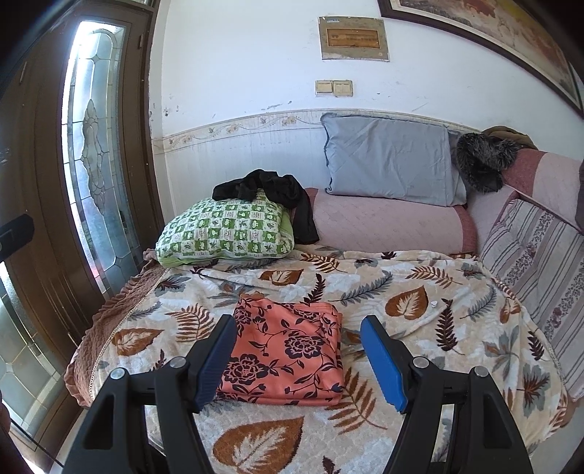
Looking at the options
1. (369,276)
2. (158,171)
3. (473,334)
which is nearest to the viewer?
(473,334)

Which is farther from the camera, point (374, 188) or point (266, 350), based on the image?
point (374, 188)

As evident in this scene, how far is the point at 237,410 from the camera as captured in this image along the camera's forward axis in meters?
0.318

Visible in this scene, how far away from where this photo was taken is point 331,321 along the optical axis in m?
0.481

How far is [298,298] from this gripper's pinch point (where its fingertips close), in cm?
50.1

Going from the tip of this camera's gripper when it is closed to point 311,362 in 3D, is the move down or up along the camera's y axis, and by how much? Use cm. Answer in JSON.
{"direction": "down", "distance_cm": 15.4}

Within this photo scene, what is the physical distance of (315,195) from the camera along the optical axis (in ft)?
3.081

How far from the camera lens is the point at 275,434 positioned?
280 mm

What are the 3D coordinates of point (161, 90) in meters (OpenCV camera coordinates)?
(-0.838, -1.029, 0.908)

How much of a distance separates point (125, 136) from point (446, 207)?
1.626m

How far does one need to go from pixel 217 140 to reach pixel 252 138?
0.670ft

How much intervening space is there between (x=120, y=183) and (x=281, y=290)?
3.352 ft

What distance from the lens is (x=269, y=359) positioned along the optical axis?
382mm

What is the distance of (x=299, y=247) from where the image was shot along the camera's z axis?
84.0 cm

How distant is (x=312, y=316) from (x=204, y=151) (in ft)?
3.508

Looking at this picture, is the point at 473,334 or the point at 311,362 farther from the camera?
the point at 473,334

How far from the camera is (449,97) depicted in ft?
2.265

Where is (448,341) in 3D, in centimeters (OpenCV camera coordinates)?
(36.7, 20.6, 41.9)

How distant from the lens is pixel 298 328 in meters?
0.466

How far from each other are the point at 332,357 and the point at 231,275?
1.420 feet

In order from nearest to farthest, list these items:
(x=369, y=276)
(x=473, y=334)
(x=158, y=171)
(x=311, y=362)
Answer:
1. (x=311, y=362)
2. (x=473, y=334)
3. (x=369, y=276)
4. (x=158, y=171)

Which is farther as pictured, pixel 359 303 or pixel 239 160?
pixel 239 160

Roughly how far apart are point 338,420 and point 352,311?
30.8 centimetres

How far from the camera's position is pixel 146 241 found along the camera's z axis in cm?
110.6

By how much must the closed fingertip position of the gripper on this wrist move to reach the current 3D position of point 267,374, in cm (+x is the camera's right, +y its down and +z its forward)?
(-5.0, 16.7, 21.5)

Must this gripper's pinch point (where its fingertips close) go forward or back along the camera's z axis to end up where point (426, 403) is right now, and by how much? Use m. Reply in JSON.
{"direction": "back", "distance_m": 0.076}

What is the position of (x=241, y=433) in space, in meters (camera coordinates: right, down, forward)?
(-0.091, 0.296, 0.280)
